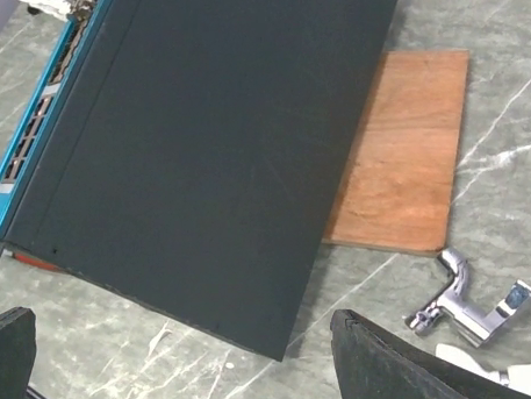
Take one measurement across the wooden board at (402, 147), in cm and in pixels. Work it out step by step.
True size ≈ 9.6 cm
Edge pixels: (356, 141), (457, 155)
Size in pixels = √((457 - 356)² + (155 - 141)²) = 102 px
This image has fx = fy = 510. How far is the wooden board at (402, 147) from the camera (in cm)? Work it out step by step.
Depth = focal length · true size / size in pixels = 510 · 9.6 / 102 = 48.0 cm
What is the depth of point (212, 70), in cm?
35.6
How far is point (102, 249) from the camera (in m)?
0.309
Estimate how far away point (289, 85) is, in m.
0.420
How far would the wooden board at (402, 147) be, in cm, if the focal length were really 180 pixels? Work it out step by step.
Depth = focal length · true size / size in pixels = 180 · 9.6 / 102 = 16.9 cm
